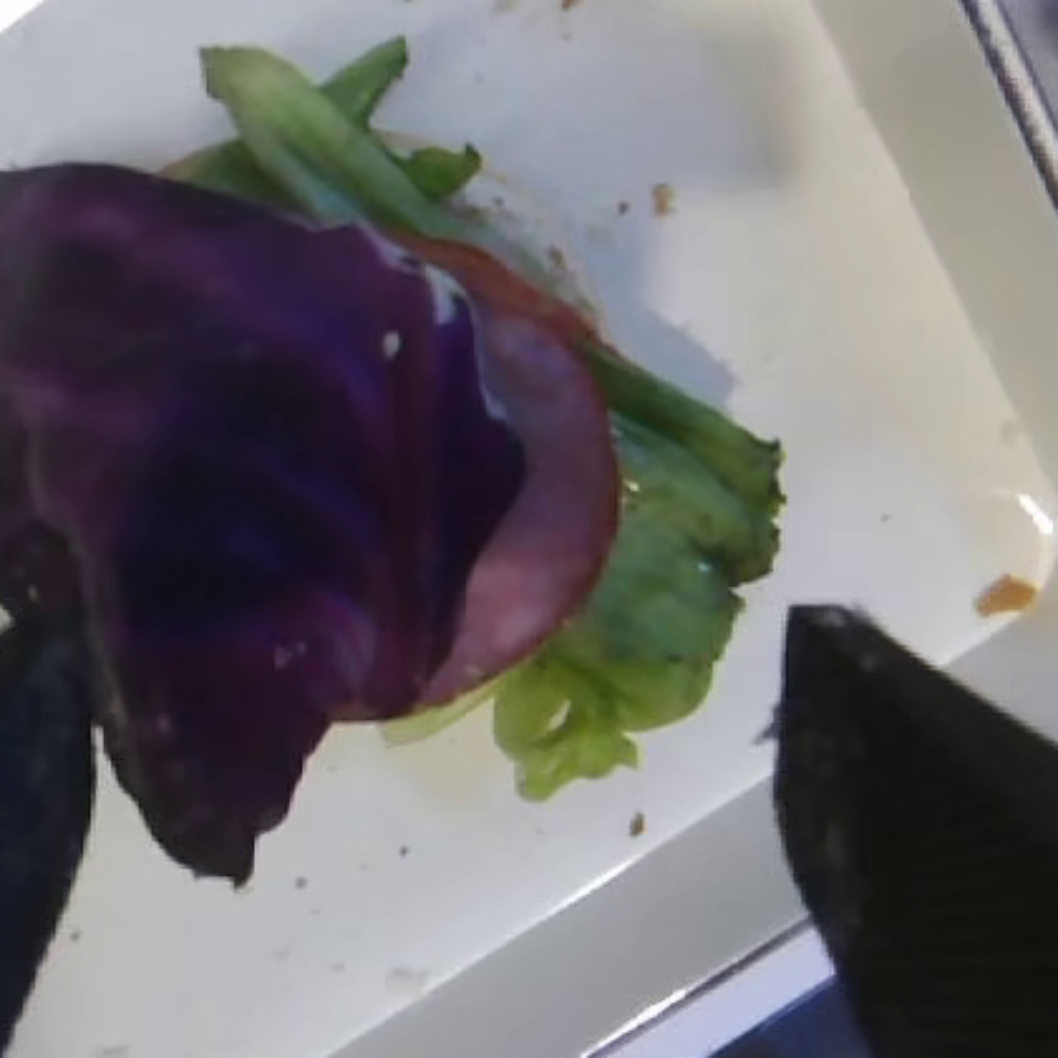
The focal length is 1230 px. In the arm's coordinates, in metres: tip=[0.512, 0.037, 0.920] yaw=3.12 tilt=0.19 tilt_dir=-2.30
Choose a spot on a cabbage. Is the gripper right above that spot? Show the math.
Cabbage: at (227, 500)
Spot straight below the gripper: (405, 594)
Gap right in the image ≈ -0.021 m
Gap up in the image ≈ 0.013 m
Image right, in the arm's axes = (cos(yaw), sin(yaw)) = (cos(3.12), sin(3.12)) = (-1.000, 0.022)
Image up, in the arm's axes = (-sin(yaw), cos(yaw)) = (-0.022, -1.000)
Move = gap right × image right + gap up × image up = -0.021 × (-1.000, 0.022) + 0.013 × (-0.022, -1.000) = (0.021, -0.013) m
New position = tip + move = (0.512, 0.037) + (0.021, -0.013) = (0.533, 0.024) m
Distance to move = √(0.021² + (-0.013)²) = 0.025 m
Lined up (within 0.02 m)? 0.025 ≥ 0.02, so no
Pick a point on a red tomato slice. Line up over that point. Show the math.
Red tomato slice: at (540, 510)
Spot straight below the gripper: (405, 594)
Gap right in the image ≈ 0.017 m
Gap up in the image ≈ 0.008 m
Image right, in the arm's axes = (cos(yaw), sin(yaw)) = (cos(3.12), sin(3.12)) = (-1.000, 0.022)
Image up, in the arm's axes = (-sin(yaw), cos(yaw)) = (-0.022, -1.000)
Move = gap right × image right + gap up × image up = 0.017 × (-1.000, 0.022) + 0.008 × (-0.022, -1.000) = (-0.017, -0.008) m
New position = tip + move = (0.512, 0.037) + (-0.017, -0.008) = (0.495, 0.029) m
Distance to move = √((-0.017)² + (-0.008)²) = 0.019 m
Lined up already (within 0.02 m)? 0.019 < 0.02, so yes
